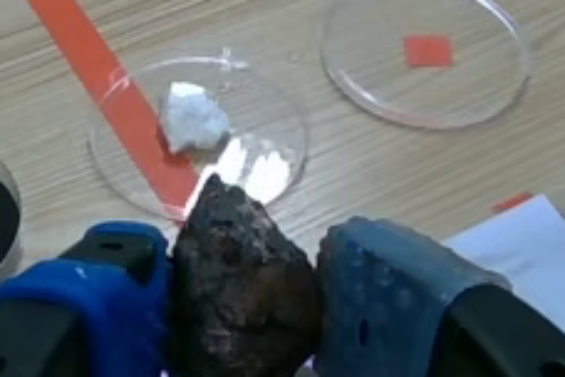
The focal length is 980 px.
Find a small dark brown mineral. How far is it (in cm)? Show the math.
Pixel: (241, 291)
Edge pixels: (169, 301), (320, 309)
Size in pixels = √((320 - 169)² + (309 - 301)²) = 151 px
Real size ≈ 2.1 cm
Distance = focal length · real size / size in pixels = 980 · 2.1 / 151 = 13.6 cm
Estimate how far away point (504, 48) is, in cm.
44.2
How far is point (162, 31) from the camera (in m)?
0.447
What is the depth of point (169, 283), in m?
0.136
